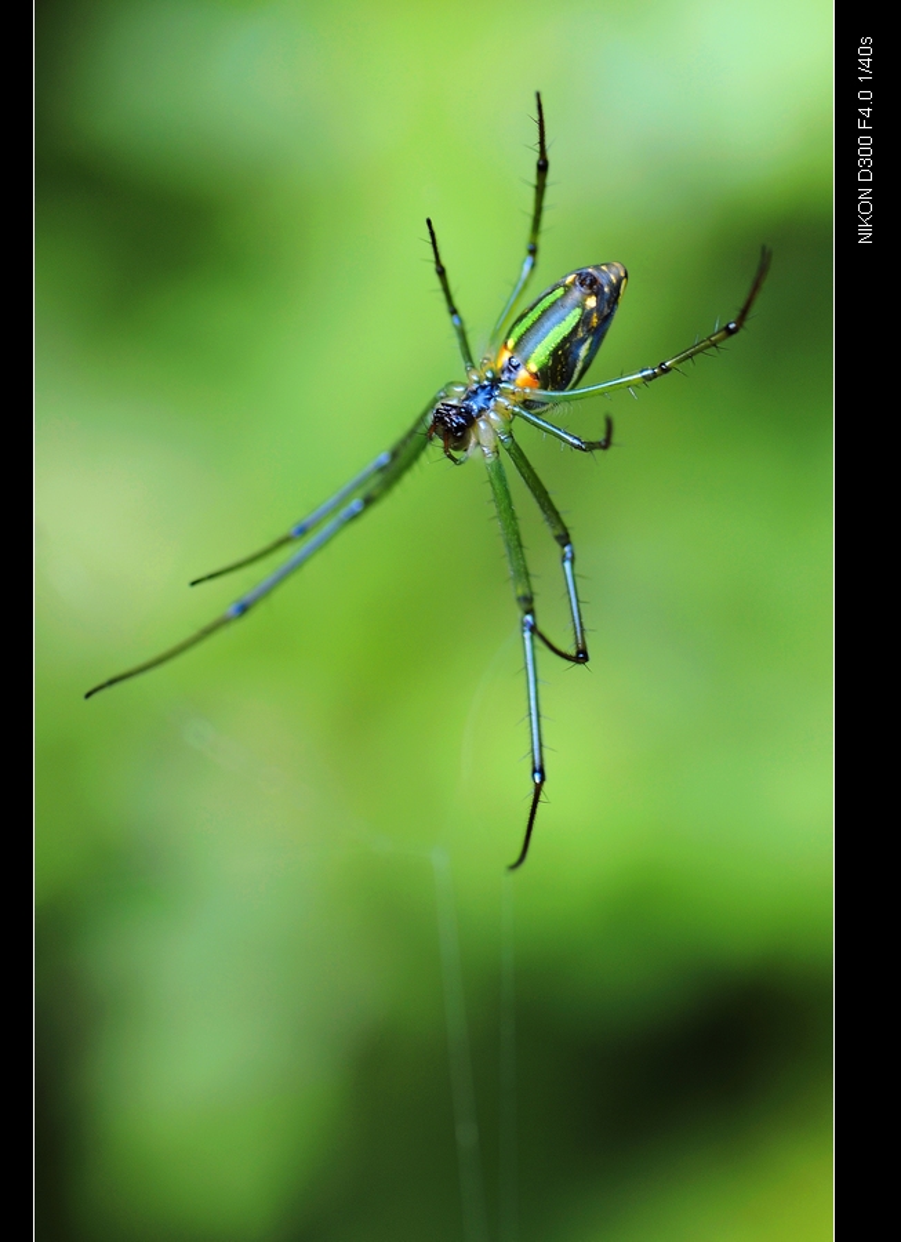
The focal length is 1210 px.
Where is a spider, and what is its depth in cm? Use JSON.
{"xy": [487, 429], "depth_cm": 5.0}
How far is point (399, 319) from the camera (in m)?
0.06
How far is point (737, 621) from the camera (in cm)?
6.2
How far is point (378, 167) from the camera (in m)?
0.07
